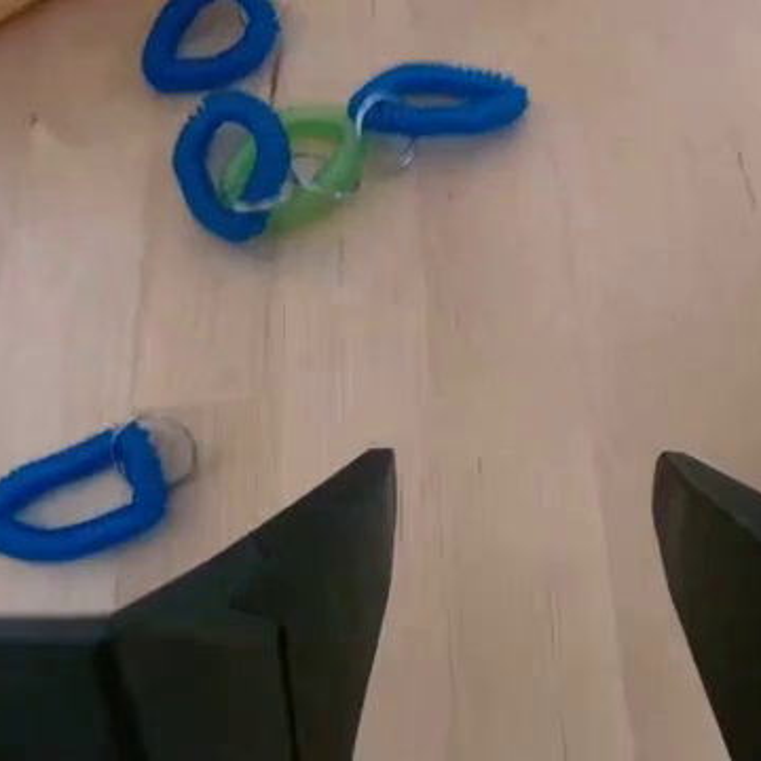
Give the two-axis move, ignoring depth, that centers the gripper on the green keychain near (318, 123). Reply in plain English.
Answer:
2.4 in left and 2.2 in up, then it's aligned.
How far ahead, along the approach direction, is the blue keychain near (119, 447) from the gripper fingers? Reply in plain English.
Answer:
Still 3.3 in.
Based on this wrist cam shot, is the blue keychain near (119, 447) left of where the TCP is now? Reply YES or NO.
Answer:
YES
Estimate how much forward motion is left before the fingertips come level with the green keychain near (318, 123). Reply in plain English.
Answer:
Around 6.4 in to go.
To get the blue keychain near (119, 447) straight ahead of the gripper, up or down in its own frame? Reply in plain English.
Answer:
In the tool frame, the vertical direction toward the blue keychain near (119, 447) is down.
